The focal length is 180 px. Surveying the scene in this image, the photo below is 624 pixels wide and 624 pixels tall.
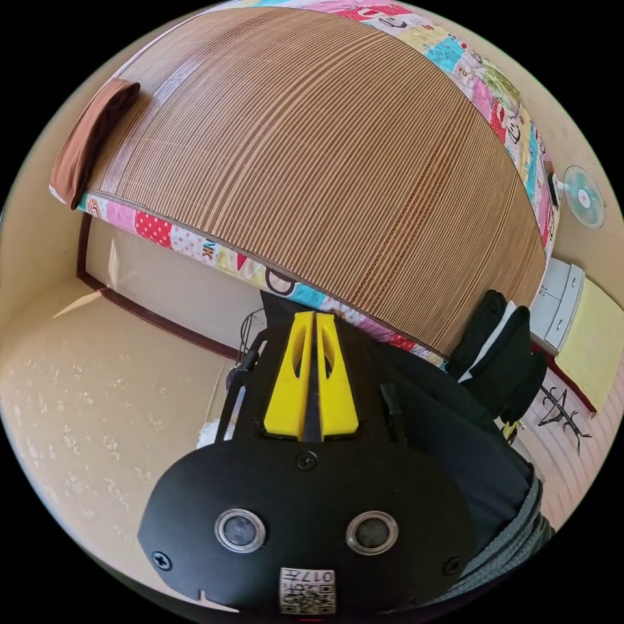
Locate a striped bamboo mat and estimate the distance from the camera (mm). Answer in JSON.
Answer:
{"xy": [312, 169], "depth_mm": 243}

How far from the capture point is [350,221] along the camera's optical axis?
0.292 meters

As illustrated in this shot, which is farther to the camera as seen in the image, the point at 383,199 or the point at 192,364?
the point at 192,364

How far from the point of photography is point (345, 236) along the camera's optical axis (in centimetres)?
30.3

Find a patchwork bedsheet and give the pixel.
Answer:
[514, 123]

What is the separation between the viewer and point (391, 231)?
0.310m

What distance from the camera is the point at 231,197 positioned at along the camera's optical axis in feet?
0.803

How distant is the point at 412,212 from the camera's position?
0.967 ft

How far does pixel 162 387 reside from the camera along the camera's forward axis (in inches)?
24.23

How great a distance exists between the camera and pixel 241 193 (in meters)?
0.245

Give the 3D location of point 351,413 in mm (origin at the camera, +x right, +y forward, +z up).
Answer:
(14, 65, -37)

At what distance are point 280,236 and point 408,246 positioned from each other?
0.250 meters

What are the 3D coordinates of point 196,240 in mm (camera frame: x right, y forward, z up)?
(-208, 268, 138)

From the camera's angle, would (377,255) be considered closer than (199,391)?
Yes

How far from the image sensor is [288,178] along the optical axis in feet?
0.808

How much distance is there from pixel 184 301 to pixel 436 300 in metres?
1.110

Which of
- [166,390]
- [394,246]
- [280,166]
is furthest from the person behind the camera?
[166,390]

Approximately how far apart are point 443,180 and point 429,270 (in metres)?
0.211

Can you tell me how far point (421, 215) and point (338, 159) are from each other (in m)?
0.196

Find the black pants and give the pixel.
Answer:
[448, 422]
